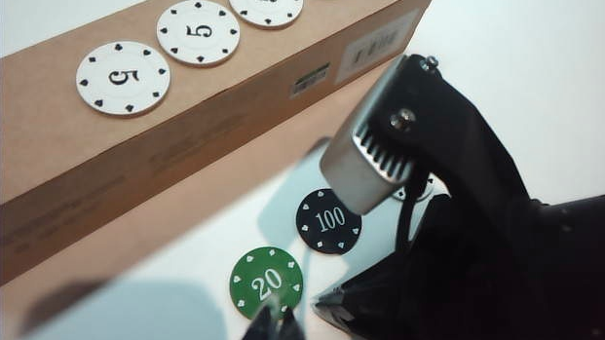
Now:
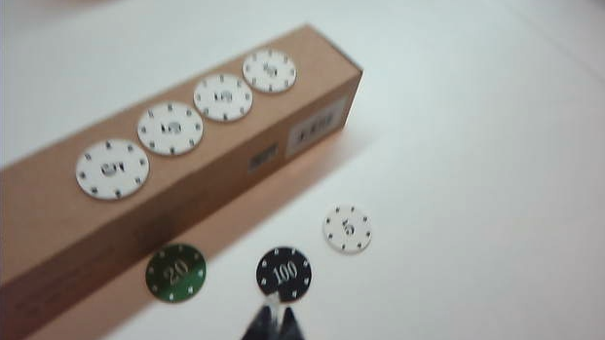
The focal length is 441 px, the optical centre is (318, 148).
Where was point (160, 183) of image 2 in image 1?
[183, 99]
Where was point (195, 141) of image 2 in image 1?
[229, 50]
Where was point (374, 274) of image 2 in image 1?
hidden
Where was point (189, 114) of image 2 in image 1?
[222, 14]
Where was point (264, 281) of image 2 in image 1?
[305, 226]
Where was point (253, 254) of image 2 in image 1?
[293, 195]
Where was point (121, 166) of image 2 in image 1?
[134, 74]
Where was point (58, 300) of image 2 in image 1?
[58, 235]
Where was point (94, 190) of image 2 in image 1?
[98, 102]
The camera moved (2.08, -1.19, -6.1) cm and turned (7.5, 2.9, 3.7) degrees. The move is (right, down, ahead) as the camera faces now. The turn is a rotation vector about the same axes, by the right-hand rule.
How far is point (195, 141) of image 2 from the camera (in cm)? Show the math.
In image 1: (229, 50)
Lens distortion: small
With the camera's turn undone = (229, 50) rotated by (-7.5, -2.9, -3.7) degrees = (203, 115)
Shift in y = 115 - 141 = -26 px
Pixels from centre = 115 - 148 = -33 px
Depth = (focal length · move down - pixels from centre · move ahead) / shift = (441 · (-1.19) - (-33) · (-6.1)) / (-26) = (-524.79 - 201.3) / (-26) = -726.09 / (-26) = 27.9 cm
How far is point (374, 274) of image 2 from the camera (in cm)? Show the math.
In image 1: hidden, so can't triangulate
Depth by eye ≈ 32.3 cm
